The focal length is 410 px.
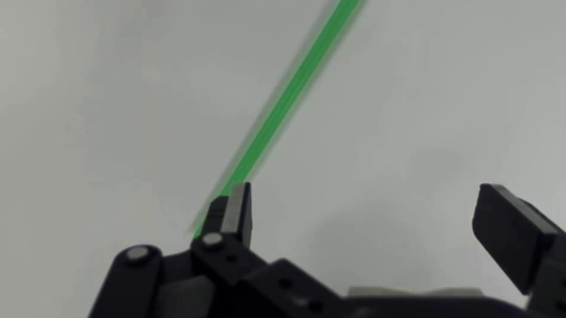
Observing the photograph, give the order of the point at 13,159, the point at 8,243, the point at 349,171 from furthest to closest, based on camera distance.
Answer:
the point at 8,243 > the point at 13,159 > the point at 349,171

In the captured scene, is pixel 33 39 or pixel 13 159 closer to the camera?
pixel 33 39

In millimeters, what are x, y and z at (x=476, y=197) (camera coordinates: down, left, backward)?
(22, -111, -238)

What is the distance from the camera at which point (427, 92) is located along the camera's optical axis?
0.22m

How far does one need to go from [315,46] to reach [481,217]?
11.5 cm

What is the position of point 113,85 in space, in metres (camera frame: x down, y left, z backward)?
(-0.042, 0.098, -0.235)

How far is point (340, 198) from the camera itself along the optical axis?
0.811 feet

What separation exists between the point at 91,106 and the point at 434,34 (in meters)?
0.20

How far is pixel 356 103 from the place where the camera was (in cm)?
22.4

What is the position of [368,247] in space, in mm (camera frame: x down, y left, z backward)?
(55, -53, -259)

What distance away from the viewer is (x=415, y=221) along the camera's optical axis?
0.25 metres

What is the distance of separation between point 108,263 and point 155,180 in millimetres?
78

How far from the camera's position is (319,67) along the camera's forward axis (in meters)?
0.22

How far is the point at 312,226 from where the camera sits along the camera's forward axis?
0.844 feet

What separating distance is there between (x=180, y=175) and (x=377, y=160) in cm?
11.9

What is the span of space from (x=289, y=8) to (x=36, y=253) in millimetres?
241

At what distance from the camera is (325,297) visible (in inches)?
3.38

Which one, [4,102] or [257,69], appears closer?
[257,69]

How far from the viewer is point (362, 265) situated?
0.27 metres

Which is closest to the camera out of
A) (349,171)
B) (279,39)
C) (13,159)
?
(279,39)

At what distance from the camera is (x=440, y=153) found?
230 millimetres

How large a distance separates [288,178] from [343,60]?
7.6 cm

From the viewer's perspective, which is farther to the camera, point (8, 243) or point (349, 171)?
point (8, 243)
